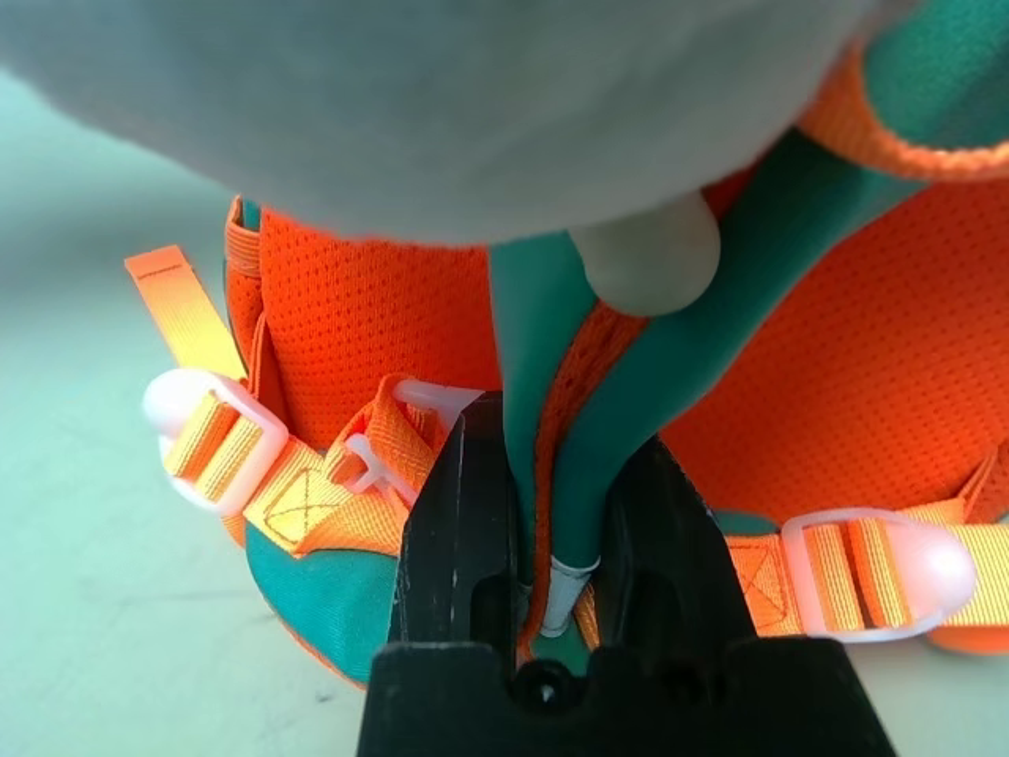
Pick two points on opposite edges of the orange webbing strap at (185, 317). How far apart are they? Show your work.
True size ≈ 2.5 cm
Endpoints: (161, 331), (211, 304)
Size in pixels = sqrt((211 - 161)^2 + (331 - 304)^2) = 57 px
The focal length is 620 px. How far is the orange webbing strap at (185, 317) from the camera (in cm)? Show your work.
Distance = focal length * true size / size in pixels = 620 * 2.5 / 57 = 27.2 cm
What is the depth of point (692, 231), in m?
0.064
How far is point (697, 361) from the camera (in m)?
0.076
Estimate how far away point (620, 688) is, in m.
0.061
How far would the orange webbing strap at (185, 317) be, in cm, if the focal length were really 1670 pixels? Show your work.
Distance = focal length * true size / size in pixels = 1670 * 2.5 / 57 = 73.2 cm
